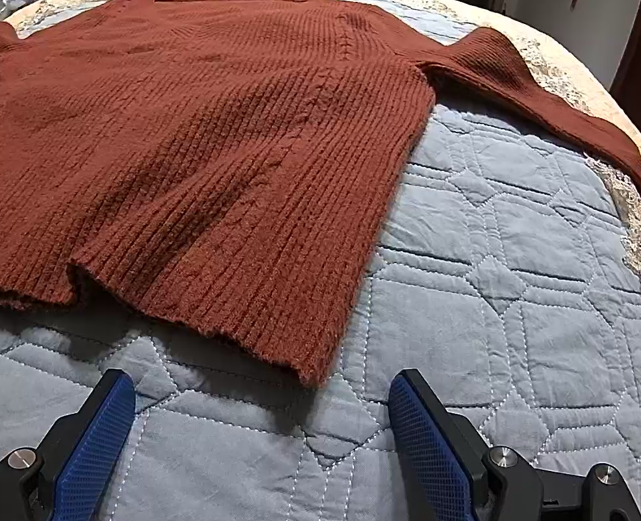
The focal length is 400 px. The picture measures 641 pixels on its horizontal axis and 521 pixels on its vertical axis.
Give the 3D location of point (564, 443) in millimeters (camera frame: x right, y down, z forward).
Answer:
(89, 62, 111)

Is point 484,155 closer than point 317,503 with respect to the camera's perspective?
No

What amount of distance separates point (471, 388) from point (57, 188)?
7.24 inches

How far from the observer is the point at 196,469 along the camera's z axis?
0.316ft

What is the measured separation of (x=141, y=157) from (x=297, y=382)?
0.357 ft

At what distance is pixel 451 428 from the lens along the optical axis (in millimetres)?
88

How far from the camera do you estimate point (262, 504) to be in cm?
9.3

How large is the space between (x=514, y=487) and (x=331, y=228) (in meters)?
0.106

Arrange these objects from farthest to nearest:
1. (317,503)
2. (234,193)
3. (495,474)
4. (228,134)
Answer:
1. (228,134)
2. (234,193)
3. (317,503)
4. (495,474)

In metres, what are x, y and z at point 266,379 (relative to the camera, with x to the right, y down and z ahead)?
(-0.016, 0.036, 0.117)

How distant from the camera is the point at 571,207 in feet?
0.638

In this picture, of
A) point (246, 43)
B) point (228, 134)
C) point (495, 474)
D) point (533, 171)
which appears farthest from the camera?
point (246, 43)

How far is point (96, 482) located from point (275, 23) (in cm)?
32.5

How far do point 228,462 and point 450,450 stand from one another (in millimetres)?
60

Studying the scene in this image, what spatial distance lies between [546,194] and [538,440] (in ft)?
0.461

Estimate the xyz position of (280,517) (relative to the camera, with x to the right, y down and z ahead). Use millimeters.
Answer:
(-8, 69, 91)

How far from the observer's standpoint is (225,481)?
95mm

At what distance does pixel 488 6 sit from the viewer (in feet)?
9.136

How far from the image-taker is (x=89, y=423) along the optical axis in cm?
7.8

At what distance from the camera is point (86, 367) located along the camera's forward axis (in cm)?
10.9

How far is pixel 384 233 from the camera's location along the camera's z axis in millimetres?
162

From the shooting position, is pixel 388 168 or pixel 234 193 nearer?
pixel 234 193

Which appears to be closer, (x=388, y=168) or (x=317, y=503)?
(x=317, y=503)
